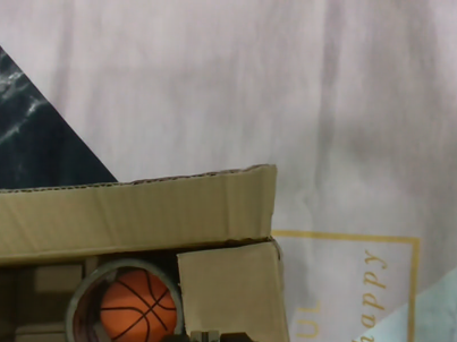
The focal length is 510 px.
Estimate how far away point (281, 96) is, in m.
0.435
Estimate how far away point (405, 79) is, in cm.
43.4
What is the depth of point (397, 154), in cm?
42.8
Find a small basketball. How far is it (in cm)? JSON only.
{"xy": [138, 316], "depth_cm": 35.3}
